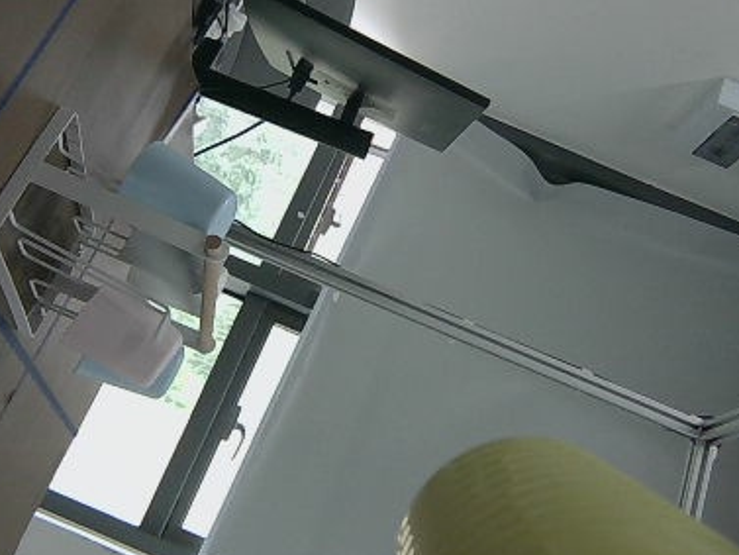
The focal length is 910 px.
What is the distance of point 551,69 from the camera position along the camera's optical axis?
2.782m

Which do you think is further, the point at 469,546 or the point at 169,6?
the point at 169,6

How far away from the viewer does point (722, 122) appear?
2584mm

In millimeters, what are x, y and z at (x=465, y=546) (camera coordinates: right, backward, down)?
(20, -191, 55)

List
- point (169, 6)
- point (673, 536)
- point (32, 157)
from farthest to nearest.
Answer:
point (169, 6), point (32, 157), point (673, 536)

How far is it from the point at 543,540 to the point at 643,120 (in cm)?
284.1

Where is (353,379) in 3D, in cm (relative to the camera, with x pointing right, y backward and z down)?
(-4.7, -271.1, 30.1)

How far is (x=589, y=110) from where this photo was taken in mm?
2908

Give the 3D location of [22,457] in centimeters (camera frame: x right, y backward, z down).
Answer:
(-41.6, -109.2, 21.6)

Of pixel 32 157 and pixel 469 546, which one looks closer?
pixel 469 546

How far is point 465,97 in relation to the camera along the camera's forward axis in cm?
103.1

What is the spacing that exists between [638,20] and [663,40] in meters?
0.093

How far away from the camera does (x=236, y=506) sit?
255.5 centimetres

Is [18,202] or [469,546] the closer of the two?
[469,546]

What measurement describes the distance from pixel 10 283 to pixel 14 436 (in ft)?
1.003

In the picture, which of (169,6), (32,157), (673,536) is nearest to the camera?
(673,536)

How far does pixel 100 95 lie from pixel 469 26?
208.0cm

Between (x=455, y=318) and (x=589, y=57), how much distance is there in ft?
4.853

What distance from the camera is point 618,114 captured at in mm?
2870

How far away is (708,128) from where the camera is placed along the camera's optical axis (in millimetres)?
2634

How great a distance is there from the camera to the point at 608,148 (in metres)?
3.043

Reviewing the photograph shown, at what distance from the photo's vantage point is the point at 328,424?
2661mm

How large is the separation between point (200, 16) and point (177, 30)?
30.7 cm
